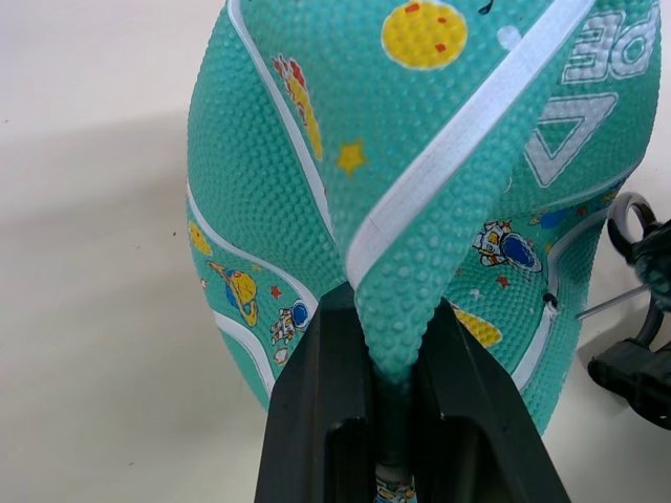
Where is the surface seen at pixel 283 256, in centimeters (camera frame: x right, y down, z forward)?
(-1.4, 0.2, 11.1)

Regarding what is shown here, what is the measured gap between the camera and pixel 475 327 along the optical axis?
0.114 metres

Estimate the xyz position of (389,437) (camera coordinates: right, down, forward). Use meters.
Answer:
(0.009, 0.030, 0.067)

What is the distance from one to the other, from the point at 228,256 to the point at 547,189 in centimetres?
9.4

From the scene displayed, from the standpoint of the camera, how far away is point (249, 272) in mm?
126

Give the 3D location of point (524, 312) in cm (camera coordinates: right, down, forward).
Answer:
(5.7, 1.9, 12.4)

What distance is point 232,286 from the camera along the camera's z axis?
135 mm

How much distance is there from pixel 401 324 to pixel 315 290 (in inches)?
2.06

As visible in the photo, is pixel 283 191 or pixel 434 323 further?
pixel 283 191

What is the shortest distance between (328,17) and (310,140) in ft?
0.070

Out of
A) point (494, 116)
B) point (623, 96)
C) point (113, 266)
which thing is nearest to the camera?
point (494, 116)

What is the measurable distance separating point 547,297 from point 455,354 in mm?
86

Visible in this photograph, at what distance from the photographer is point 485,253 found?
128 millimetres

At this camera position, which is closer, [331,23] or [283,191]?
[331,23]

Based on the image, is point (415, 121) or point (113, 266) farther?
point (113, 266)

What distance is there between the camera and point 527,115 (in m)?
0.064

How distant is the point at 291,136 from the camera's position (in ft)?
0.314

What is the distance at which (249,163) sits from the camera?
102 mm

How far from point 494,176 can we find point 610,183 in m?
0.081

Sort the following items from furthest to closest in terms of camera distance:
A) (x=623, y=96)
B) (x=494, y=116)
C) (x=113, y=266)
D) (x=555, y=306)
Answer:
(x=113, y=266) → (x=555, y=306) → (x=623, y=96) → (x=494, y=116)

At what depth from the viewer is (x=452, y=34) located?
0.063 meters

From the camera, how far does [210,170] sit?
11.0 cm

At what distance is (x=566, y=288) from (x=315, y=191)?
0.099 meters
